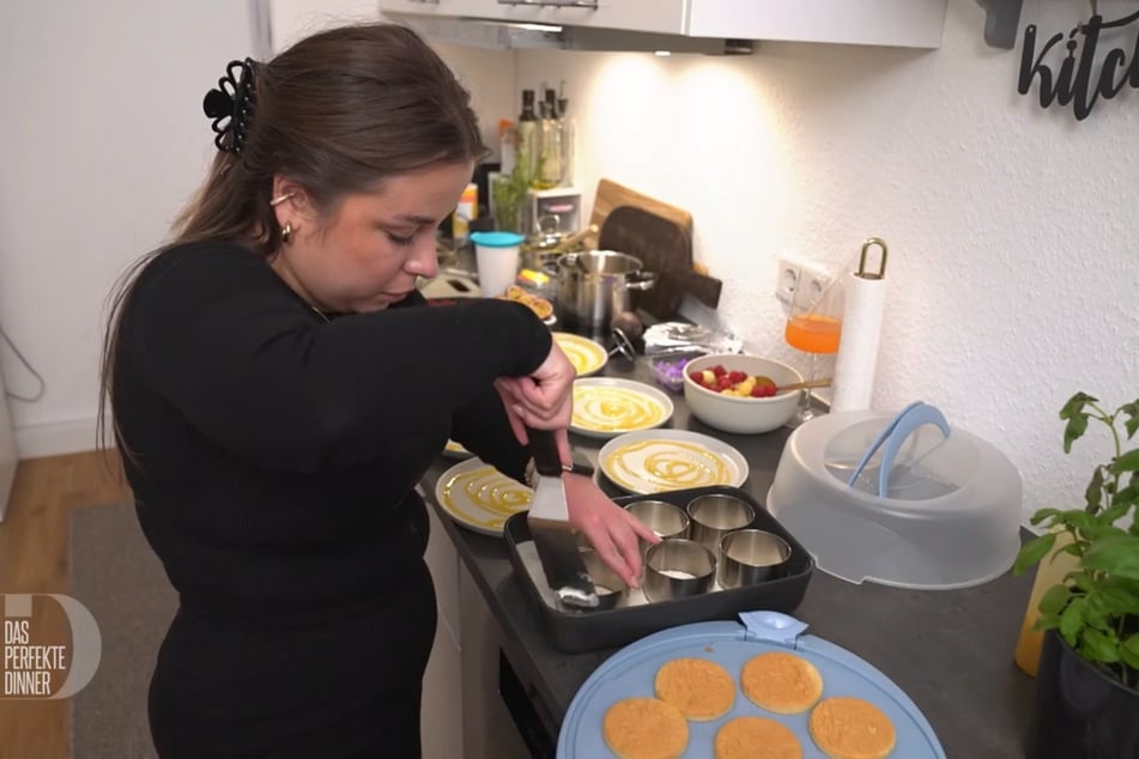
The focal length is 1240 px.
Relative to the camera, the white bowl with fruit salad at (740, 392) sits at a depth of 2.14 m.
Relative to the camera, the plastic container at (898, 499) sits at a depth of 1.74 m.
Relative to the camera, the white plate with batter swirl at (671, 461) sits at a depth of 2.01 m.
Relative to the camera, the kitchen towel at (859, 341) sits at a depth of 2.00 m.
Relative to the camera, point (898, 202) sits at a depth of 2.00 m.
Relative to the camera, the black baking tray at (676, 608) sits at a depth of 1.57 m.
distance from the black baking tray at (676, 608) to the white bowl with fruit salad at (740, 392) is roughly 0.65 m
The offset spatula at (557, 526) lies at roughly 1.65 m from the camera.
